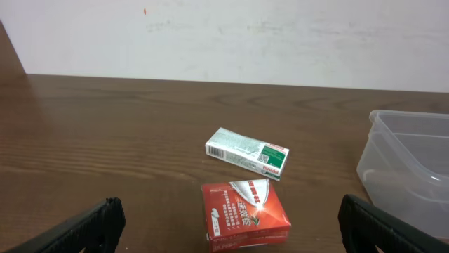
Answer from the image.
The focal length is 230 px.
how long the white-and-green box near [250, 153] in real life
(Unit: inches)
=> I'd put the white-and-green box near [250, 153] at 4.6 inches.
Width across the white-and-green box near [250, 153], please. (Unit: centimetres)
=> 4.6 centimetres, roughly.
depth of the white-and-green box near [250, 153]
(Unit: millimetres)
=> 332 millimetres.
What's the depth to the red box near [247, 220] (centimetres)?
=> Close to 23.3 centimetres.
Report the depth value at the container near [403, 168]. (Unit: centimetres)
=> 23.9 centimetres.
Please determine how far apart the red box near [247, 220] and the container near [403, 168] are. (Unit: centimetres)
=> Around 17.4 centimetres, point to point.
